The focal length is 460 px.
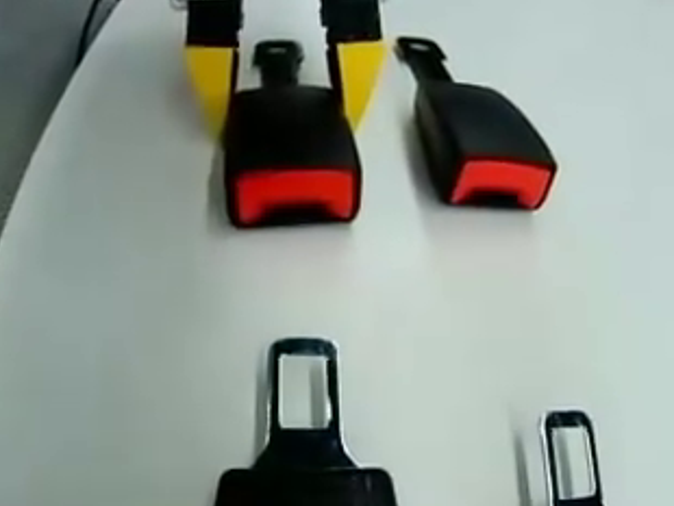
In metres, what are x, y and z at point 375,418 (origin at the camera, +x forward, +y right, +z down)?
(0.143, 0.013, 0.053)

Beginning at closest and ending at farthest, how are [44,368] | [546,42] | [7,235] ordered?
1. [44,368]
2. [7,235]
3. [546,42]

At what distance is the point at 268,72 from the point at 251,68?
2.0 cm

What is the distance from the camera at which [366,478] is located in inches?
4.36

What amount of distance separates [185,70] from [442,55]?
6.33 inches

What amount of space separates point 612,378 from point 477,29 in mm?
288

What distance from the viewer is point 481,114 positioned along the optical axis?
7.95 inches

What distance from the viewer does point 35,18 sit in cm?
27.6

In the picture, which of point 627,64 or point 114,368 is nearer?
point 114,368

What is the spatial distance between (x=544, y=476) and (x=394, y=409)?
0.196 ft

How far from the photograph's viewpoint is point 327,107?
7.62 inches

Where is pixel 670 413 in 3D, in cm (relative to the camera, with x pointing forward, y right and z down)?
(15.1, 14.6, 5.9)

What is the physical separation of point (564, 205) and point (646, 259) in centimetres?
5.3

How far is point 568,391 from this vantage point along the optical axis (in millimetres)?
154

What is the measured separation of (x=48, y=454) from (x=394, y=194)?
17.3 cm

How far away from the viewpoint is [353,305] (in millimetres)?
168

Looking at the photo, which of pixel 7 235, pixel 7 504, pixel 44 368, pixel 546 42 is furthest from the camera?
pixel 546 42

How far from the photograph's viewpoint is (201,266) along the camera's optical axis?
17.3 cm

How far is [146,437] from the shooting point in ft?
0.431

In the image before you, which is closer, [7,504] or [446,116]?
[7,504]

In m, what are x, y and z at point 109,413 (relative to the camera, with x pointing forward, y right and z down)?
(0.135, -0.076, 0.052)

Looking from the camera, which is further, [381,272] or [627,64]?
[627,64]

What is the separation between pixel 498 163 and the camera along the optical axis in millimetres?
182
